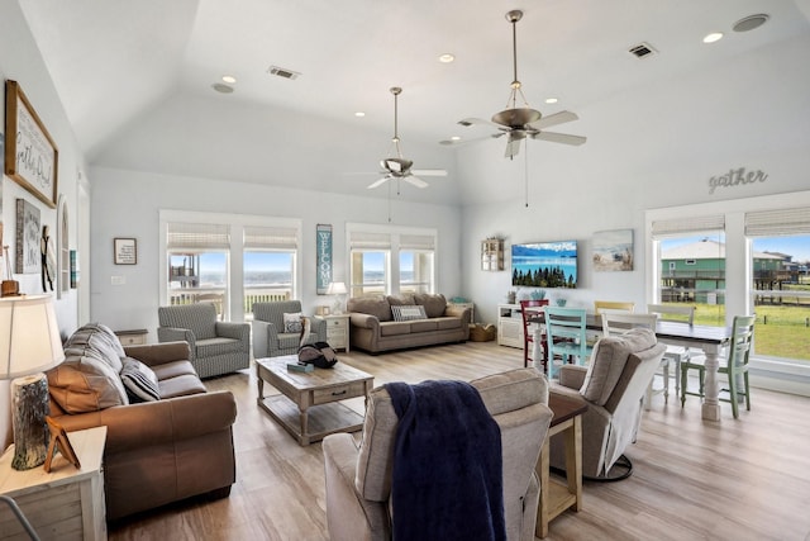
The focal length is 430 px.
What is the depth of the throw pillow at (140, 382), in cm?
278.7
